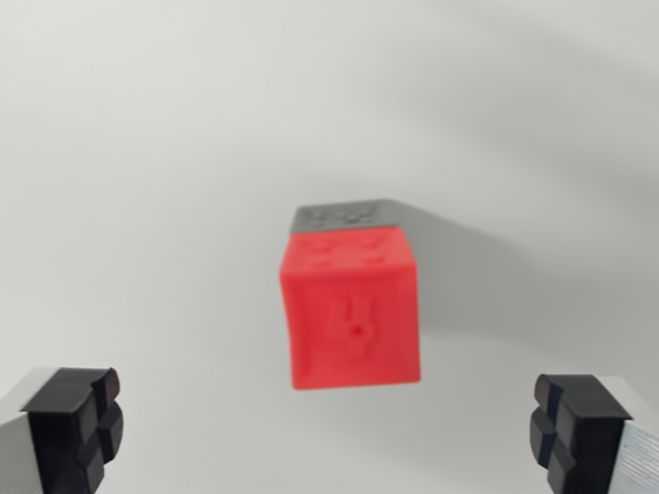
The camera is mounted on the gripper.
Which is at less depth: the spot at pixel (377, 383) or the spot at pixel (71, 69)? The spot at pixel (377, 383).
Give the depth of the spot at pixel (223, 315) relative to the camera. Approx. 12.7 inches.
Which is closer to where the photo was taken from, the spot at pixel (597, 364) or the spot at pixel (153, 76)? The spot at pixel (153, 76).
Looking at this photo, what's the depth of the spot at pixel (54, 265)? Approx. 12.4 inches.
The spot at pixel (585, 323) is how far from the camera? Approx. 12.7 inches.
